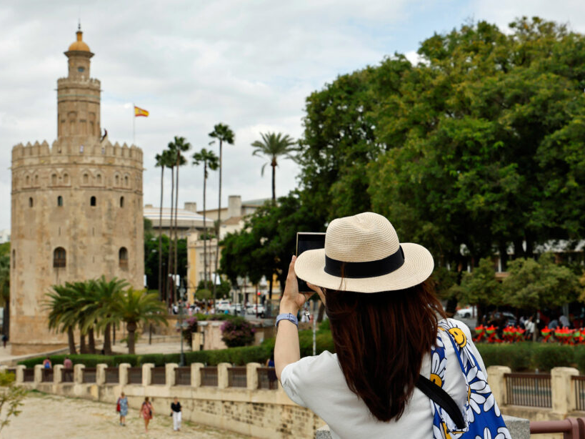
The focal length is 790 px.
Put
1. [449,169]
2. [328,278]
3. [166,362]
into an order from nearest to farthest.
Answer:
[328,278] → [449,169] → [166,362]

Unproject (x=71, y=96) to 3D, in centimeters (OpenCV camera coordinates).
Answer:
(-1567, -870, 5561)

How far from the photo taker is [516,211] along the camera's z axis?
27.0m

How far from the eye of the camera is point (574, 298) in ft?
86.2

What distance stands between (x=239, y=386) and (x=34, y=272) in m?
31.5

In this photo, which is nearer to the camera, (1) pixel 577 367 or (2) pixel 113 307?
(1) pixel 577 367

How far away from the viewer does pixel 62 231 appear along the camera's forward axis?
178 feet

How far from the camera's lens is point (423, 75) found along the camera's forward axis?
30444 mm

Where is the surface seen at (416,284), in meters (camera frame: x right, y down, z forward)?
(0.41, 0.22, 2.62)

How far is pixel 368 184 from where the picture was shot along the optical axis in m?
35.7

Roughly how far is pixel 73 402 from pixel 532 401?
2301 cm

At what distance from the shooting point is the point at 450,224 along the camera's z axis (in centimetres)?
2879

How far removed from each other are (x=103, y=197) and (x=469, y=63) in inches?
1287

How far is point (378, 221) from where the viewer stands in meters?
2.76

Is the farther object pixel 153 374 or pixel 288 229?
pixel 288 229

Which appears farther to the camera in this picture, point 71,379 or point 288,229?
point 288,229

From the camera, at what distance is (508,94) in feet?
87.6

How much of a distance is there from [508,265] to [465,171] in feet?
11.6

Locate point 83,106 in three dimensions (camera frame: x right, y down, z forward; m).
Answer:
(-15.01, -8.12, 56.20)

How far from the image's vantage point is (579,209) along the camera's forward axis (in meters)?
25.7

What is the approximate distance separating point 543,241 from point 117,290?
75.6 ft

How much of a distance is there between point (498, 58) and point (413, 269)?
29274 millimetres

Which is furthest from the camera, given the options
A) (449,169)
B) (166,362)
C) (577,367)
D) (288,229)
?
(288,229)
